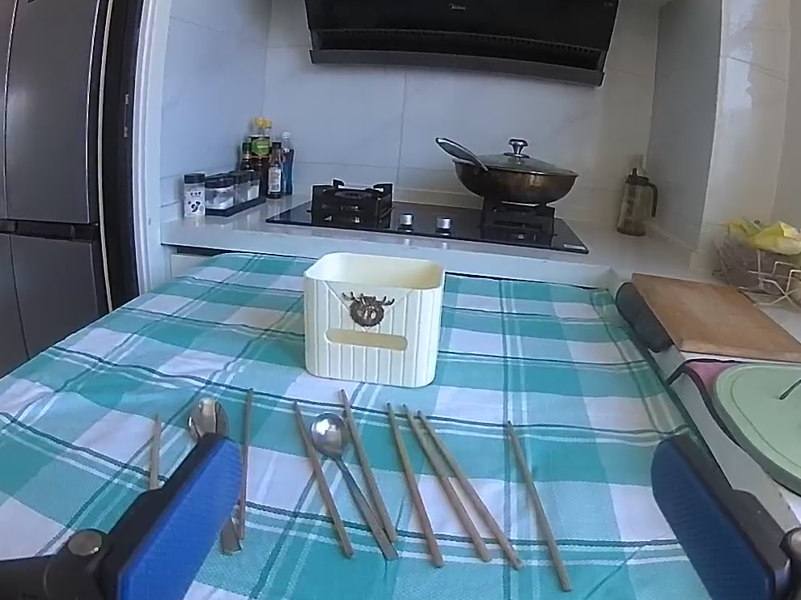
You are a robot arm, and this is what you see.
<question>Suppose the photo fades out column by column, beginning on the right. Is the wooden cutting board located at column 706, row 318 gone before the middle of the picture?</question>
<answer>yes</answer>
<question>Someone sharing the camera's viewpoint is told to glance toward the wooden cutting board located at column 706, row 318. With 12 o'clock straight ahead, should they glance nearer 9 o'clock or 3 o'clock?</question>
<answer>3 o'clock</answer>
